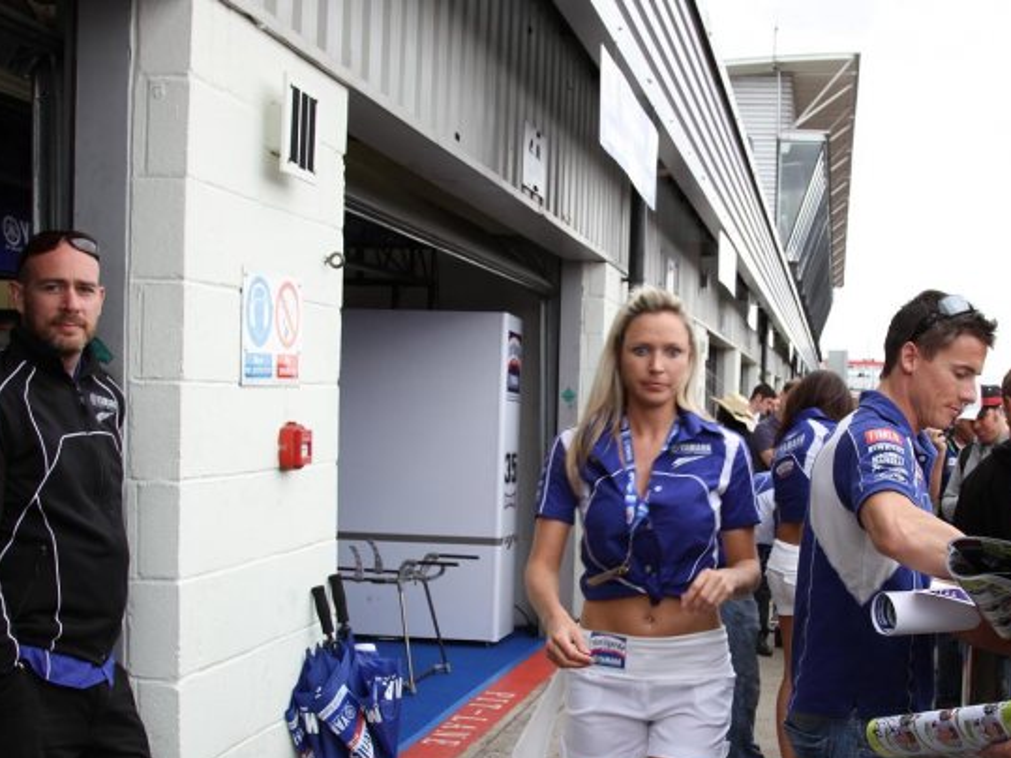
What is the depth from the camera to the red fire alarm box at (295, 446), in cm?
346.3
